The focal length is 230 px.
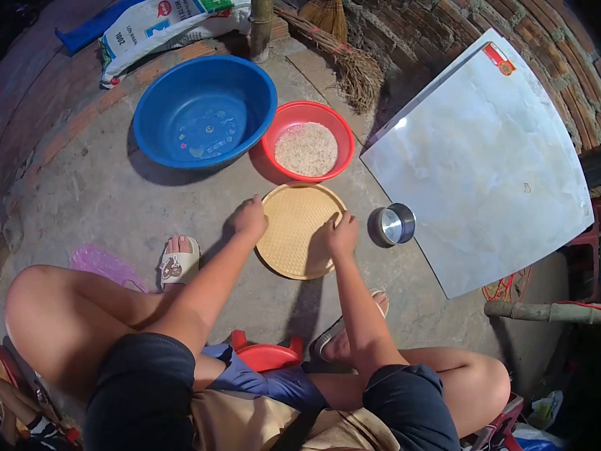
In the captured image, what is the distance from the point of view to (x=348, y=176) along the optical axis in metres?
0.69

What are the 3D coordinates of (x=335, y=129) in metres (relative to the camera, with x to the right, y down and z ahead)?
(0.117, -0.313, 0.705)

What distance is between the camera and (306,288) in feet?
2.04

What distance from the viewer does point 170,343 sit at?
0.21 m

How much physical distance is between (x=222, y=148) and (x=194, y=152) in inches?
3.45

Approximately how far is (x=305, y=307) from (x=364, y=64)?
32.98 inches

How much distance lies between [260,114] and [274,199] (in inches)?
10.24

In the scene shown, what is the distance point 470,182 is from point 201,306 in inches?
27.20

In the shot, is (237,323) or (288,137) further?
(288,137)

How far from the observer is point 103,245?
1.707ft

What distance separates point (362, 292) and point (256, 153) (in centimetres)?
49.4

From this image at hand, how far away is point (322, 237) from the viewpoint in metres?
0.64

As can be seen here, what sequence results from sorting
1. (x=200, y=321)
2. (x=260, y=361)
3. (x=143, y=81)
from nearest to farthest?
(x=200, y=321) → (x=260, y=361) → (x=143, y=81)

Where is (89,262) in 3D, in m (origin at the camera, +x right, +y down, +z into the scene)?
(-0.644, 0.118, 0.480)

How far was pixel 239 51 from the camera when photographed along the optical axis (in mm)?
722

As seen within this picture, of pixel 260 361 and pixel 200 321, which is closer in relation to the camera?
pixel 200 321

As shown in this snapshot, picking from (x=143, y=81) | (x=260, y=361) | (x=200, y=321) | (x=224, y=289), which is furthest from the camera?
(x=143, y=81)

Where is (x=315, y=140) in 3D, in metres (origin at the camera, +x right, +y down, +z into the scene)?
(0.050, -0.266, 0.690)

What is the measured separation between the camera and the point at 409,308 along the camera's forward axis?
2.161 ft

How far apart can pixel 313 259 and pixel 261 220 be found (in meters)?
0.19

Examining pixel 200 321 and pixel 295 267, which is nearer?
pixel 200 321

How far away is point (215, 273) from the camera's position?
0.38m

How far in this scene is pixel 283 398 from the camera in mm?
306
